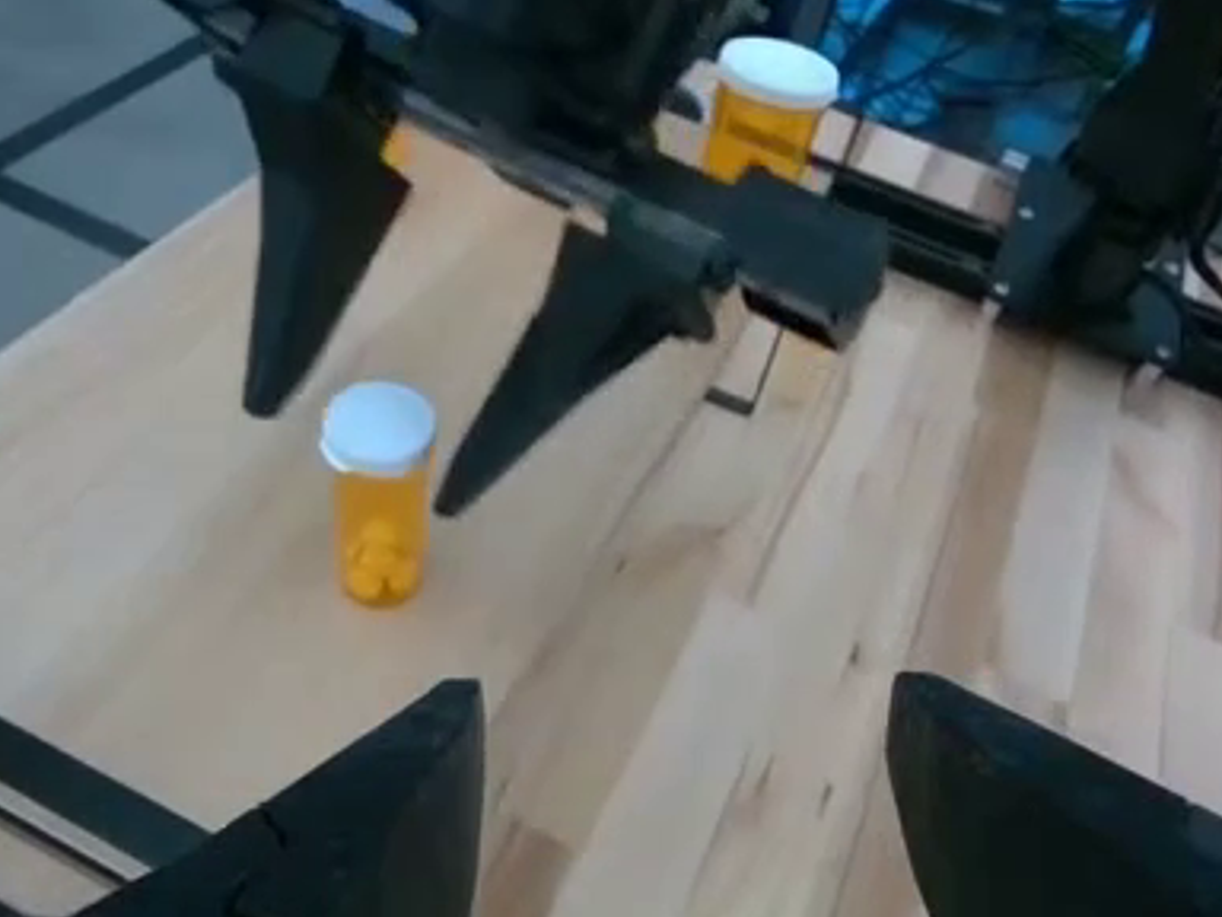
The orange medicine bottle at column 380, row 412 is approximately 0.021 m in width.
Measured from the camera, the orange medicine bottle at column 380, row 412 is 0.242 m away.
